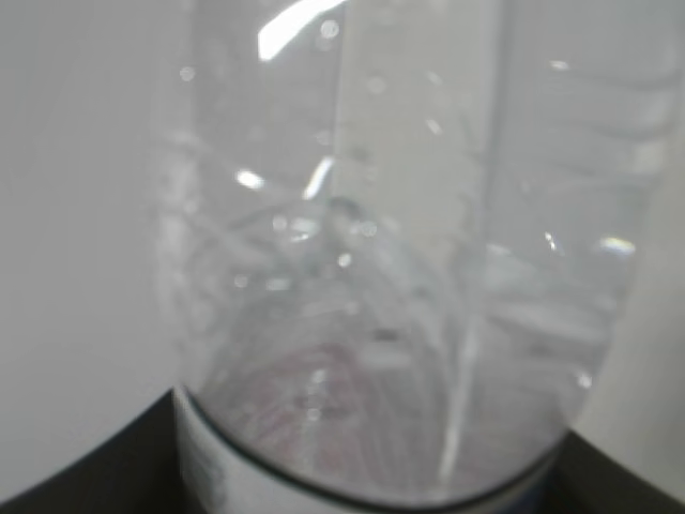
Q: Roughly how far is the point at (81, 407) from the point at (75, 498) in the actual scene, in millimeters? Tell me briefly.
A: As the crow flies, the point at (81, 407) to the point at (75, 498) is 280 millimeters.
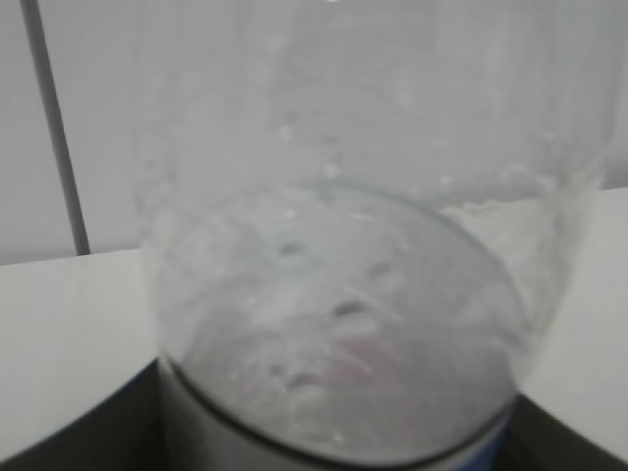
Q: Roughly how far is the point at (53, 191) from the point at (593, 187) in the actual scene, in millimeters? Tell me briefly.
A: As the crow flies, the point at (53, 191) to the point at (593, 187) is 436 millimeters.
